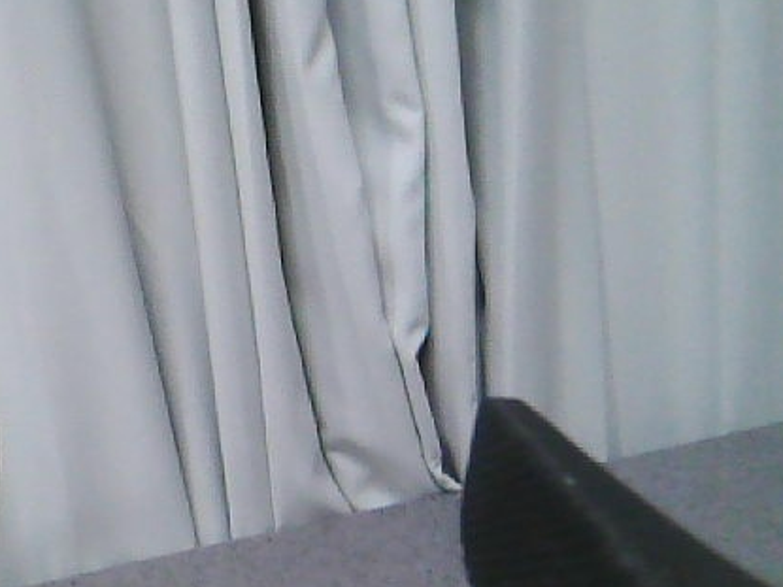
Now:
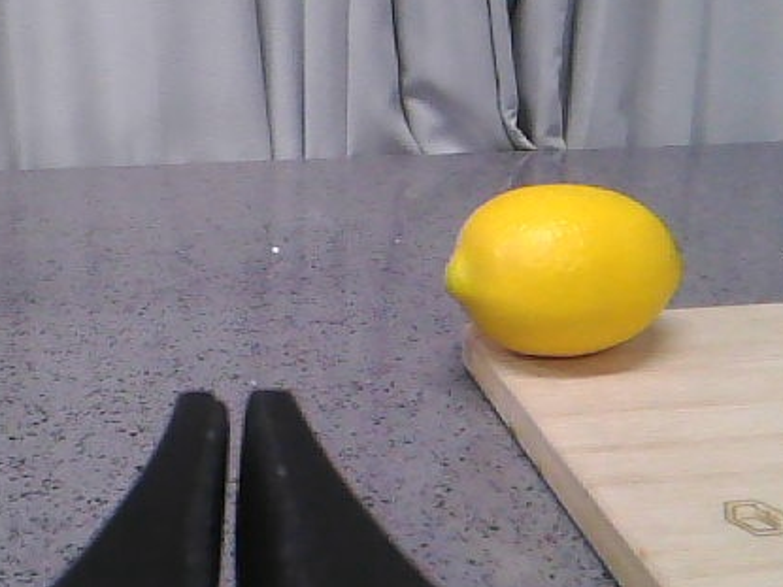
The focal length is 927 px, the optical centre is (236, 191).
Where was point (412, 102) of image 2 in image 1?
[335, 456]
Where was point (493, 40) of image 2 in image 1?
[410, 400]
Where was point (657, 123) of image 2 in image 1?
[573, 437]
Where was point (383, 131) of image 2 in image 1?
[310, 497]
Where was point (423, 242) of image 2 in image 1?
out of view
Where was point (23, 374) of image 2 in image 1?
out of view
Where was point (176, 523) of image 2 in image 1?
on the gripper
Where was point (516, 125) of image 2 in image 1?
[442, 471]
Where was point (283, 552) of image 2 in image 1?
on the gripper
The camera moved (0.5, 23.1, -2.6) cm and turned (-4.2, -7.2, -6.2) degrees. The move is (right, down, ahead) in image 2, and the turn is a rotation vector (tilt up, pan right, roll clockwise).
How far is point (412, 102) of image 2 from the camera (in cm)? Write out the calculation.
Same point in image 1: (335, 456)
Lens distortion: small
Corrected for the turn = (335, 456) rotated by (4.2, 7.2, 6.2) degrees = (426, 404)
Disparity in y = 404 - 102 = 302 px
Pixels from centre = 404 - 191 = 213 px
Depth = (focal length * move down - pixels from centre * move ahead) / disparity = (927 * 23.1 - 213 * (-2.6)) / 302 = (21413.7 - (-553.8)) / 302 = 21967.5 / 302 = 72.7 cm
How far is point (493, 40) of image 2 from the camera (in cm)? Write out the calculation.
Same point in image 1: (410, 400)
Lens distortion: small
Corrected for the turn = (410, 400) rotated by (4.2, 7.2, 6.2) degrees = (510, 359)
Disparity in y = 359 - 40 = 319 px
Pixels from centre = 359 - 191 = 168 px
Depth = (focal length * move down - pixels from centre * move ahead) / disparity = (927 * 23.1 - 168 * (-2.6)) / 319 = (21413.7 - (-436.8)) / 319 = 21850.5 / 319 = 68.5 cm
